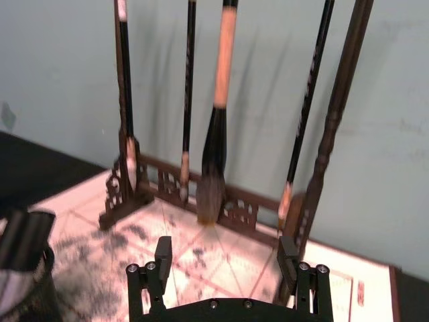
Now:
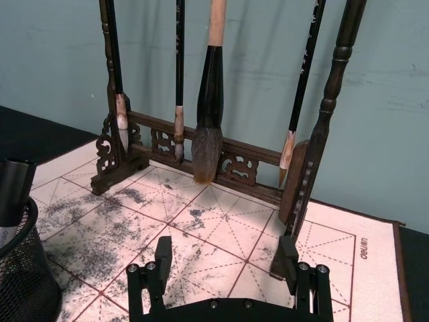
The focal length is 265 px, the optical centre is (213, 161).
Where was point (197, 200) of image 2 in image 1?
[200, 240]
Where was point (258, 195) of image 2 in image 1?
[258, 237]
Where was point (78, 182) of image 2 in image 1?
[87, 217]
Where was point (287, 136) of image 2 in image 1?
[285, 188]
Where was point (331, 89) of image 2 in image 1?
[324, 148]
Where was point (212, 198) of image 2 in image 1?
[215, 238]
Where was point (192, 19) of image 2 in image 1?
[199, 69]
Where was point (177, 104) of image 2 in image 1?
[183, 150]
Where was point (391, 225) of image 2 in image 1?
[387, 268]
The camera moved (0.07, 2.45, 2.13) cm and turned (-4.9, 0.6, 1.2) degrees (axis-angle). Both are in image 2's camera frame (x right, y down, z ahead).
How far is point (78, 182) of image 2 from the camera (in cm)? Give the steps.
Match in image 1: (87, 217)
Lens distortion: small
Without the rotation = (87, 217) rotated by (4.9, -0.6, -1.2) degrees = (86, 197)
Disparity in y = 197 - 182 = 15 px
Pixels from centre = 197 - 161 = 36 px
Depth = (focal length * move down - pixels from centre * move ahead) / disparity = (265 * 2.45 - 36 * 2.13) / 15 = (649.25 - 76.68) / 15 = 572.57 / 15 = 38.2 cm
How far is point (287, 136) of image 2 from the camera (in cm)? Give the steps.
Match in image 1: (285, 188)
Lens distortion: small
Without the rotation = (285, 188) rotated by (4.9, -0.6, -1.2) degrees = (282, 164)
Disparity in y = 164 - 136 = 28 px
Pixels from centre = 164 - 161 = 3 px
Depth = (focal length * move down - pixels from centre * move ahead) / disparity = (265 * 2.45 - 3 * 2.13) / 28 = (649.25 - 6.39) / 28 = 642.86 / 28 = 23.0 cm
